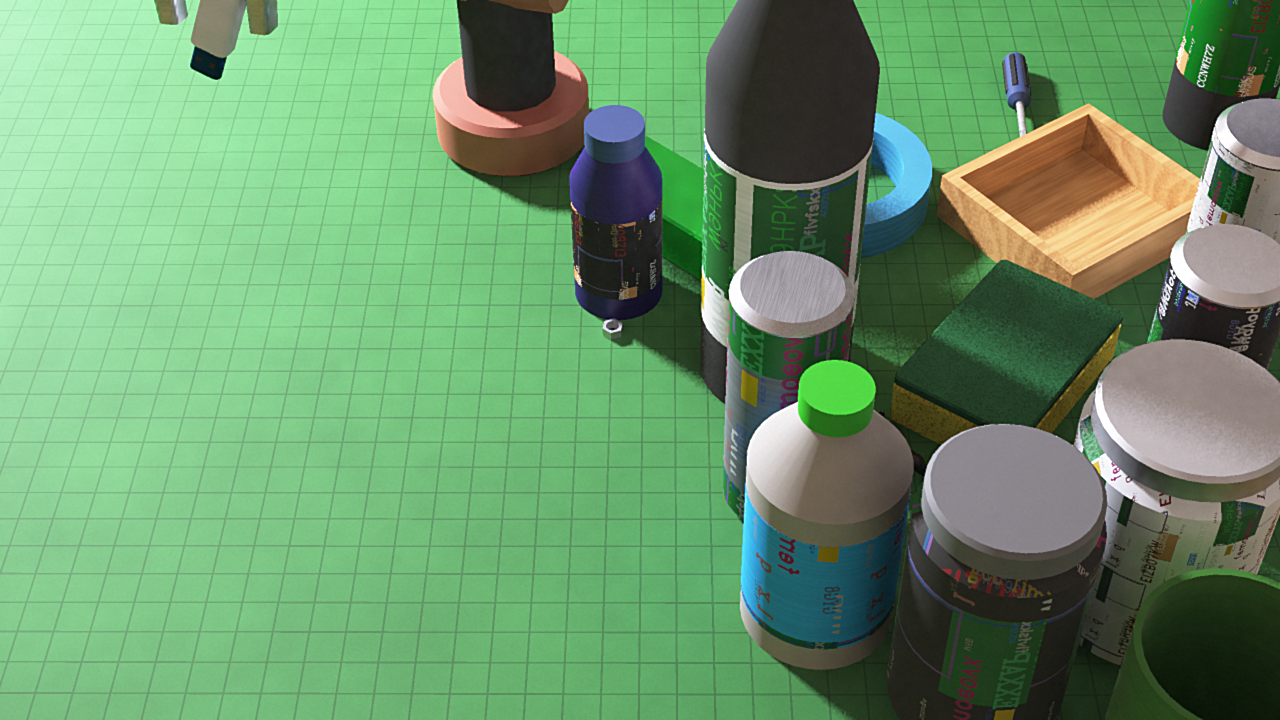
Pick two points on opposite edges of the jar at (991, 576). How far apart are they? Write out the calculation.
Actual span ≈ 7.1 cm
Edge pixels: (904, 564), (1092, 592)
Span in the image = √((1092 - 904)² + (592 - 564)²) = 190 px
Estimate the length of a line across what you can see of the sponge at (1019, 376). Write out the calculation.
Actual span ≈ 7.5 cm
Edge pixels: (947, 317), (1066, 414)
Span in the image = √((1066 - 947)² + (414 - 317)²) = 154 px
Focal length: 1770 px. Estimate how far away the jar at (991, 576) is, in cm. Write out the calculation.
Depth = focal length · actual span / span in the image = 1770 · 7.1 / 190 = 66.1 cm
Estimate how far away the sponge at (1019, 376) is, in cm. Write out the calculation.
Depth = focal length · actual span / span in the image = 1770 · 7.5 / 154 = 86.2 cm
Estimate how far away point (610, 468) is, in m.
0.857
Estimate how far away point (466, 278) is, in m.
0.955
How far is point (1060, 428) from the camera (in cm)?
87.3
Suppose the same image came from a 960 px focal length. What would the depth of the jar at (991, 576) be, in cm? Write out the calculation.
Depth = focal length · actual span / span in the image = 960 · 7.1 / 190 = 35.9 cm
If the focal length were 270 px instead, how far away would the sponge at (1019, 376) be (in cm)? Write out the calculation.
Depth = focal length · actual span / span in the image = 270 · 7.5 / 154 = 13.1 cm
